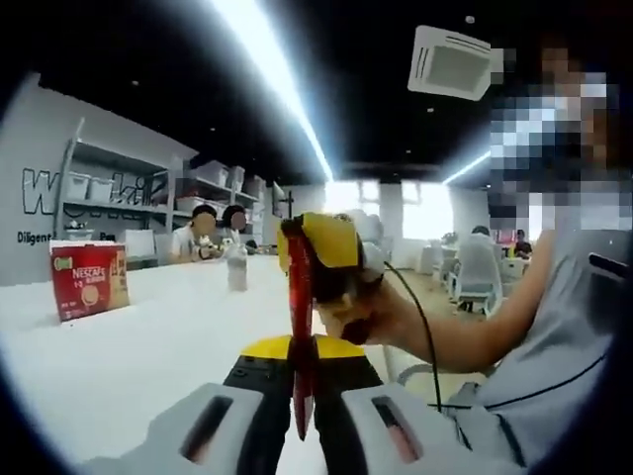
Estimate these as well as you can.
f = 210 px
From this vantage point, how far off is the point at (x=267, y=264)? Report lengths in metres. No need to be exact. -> approx. 1.4 meters
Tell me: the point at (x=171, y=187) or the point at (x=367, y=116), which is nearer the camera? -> the point at (x=171, y=187)
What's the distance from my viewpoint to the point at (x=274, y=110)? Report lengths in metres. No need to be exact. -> approx. 2.5 meters
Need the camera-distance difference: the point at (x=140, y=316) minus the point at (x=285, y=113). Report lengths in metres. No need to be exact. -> approx. -2.3 meters
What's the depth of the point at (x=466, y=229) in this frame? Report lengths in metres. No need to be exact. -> approx. 4.3 meters
